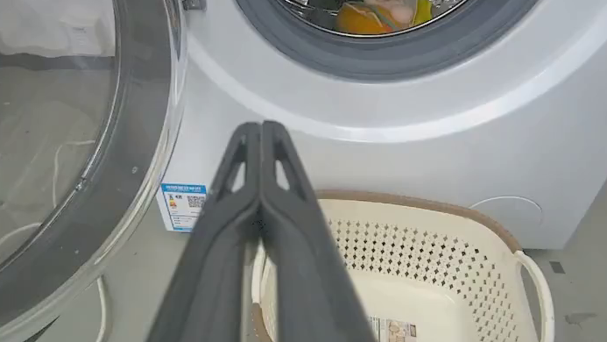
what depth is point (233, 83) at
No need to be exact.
approximately 51 centimeters
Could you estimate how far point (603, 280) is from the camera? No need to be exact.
approximately 68 centimeters
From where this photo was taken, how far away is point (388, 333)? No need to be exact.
approximately 61 centimeters
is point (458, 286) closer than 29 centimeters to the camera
no
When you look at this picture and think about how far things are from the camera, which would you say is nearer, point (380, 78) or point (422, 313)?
point (380, 78)
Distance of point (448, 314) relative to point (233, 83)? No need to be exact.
approximately 43 centimeters
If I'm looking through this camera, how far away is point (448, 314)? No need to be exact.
approximately 64 centimeters
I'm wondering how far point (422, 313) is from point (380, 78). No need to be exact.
approximately 34 centimeters
